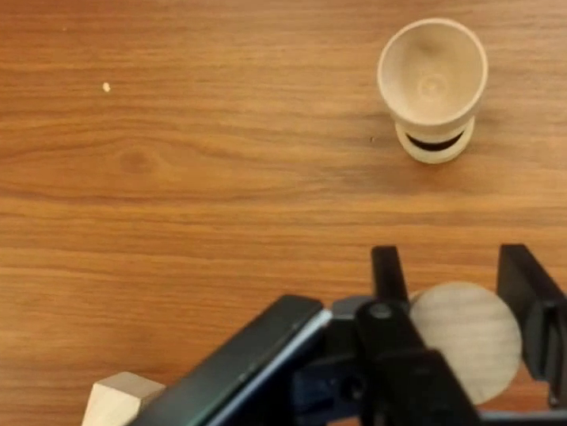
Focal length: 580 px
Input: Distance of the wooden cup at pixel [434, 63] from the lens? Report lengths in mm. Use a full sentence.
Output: Seen from the camera, the wooden cup at pixel [434, 63] lies at a depth of 251 mm.
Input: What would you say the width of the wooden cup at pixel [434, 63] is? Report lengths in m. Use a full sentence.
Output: The real width of the wooden cup at pixel [434, 63] is roughly 0.04 m.
